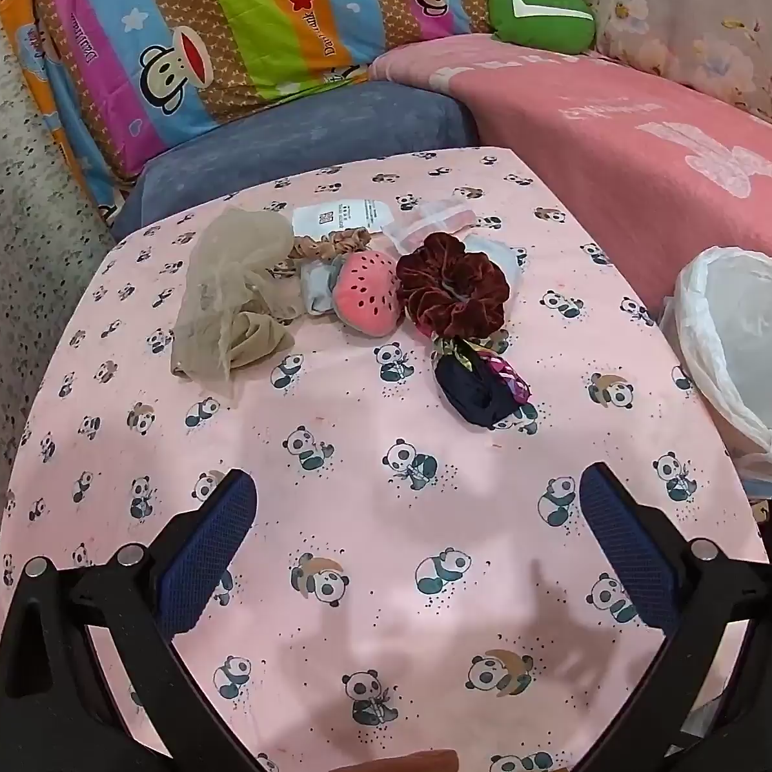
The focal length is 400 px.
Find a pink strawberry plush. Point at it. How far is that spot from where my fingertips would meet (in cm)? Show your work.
Where the fingertips would meet: at (414, 455), depth: about 13.1 cm
Pink strawberry plush: at (365, 292), depth: about 28.9 cm
Forward = object depth - fingertip depth = 28.9 - 13.1 = 15.8 cm
Right of the fingertips: about -3.7 cm
Down from the fingertips: about -7.9 cm
Total distance = sqrt(forward^2 + right^2 + down^2) = sqrt(15.8^2 + (-3.7)^2 + (-7.9)^2) = 18.0 cm
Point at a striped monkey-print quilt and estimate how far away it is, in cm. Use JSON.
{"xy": [207, 42], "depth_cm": 63.3}
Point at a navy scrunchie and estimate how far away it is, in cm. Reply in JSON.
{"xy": [478, 385], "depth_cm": 23.6}
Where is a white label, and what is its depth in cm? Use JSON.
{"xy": [343, 217], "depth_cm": 40.1}
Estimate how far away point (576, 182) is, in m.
0.561
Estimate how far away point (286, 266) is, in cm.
38.1
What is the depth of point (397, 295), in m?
0.309
